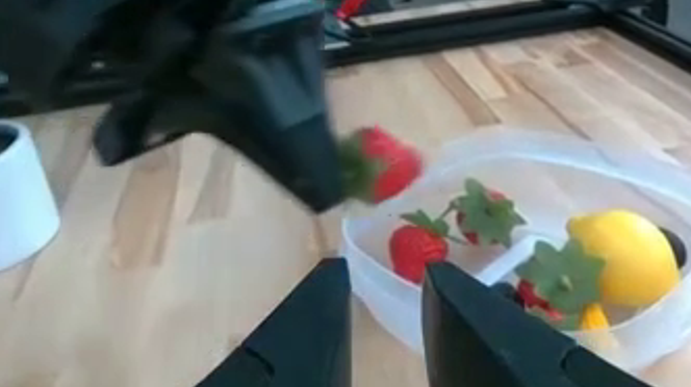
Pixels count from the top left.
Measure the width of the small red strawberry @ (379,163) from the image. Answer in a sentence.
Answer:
For the small red strawberry @ (379,163), the width is 3.3 cm.
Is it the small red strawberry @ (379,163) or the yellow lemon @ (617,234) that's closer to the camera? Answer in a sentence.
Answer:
Looking at the small red strawberry @ (379,163) and the yellow lemon @ (617,234), the camera sits closer to the small red strawberry.
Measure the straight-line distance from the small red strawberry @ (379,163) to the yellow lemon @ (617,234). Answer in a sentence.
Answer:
The 3D distance between the small red strawberry @ (379,163) and the yellow lemon @ (617,234) comes to 13.0 cm.
